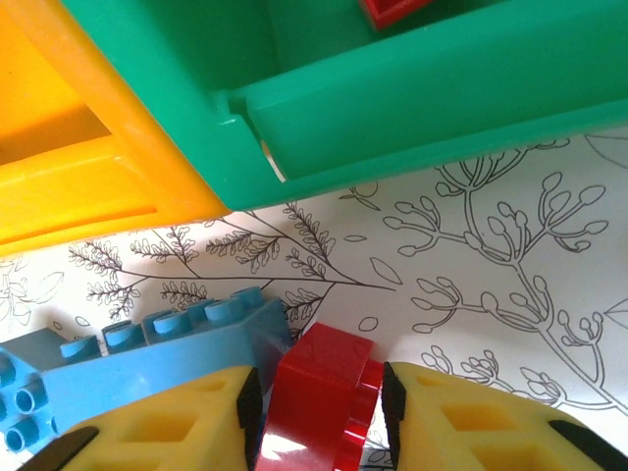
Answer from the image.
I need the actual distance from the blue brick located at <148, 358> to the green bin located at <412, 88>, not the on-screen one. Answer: It comes to 3.6 inches.
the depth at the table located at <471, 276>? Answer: The camera is 4.2 inches from the table located at <471, 276>.
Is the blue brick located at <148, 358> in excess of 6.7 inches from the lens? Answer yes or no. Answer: No.
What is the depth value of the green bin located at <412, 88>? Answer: That's 2.6 inches.
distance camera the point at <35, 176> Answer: That's 3.5 inches.
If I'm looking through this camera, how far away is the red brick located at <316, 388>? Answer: 3.5 inches from the camera.
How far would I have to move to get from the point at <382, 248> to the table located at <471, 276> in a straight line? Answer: It comes to 1.0 inches.
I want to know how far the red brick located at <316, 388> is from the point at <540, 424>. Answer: Straight line: 1.8 inches.
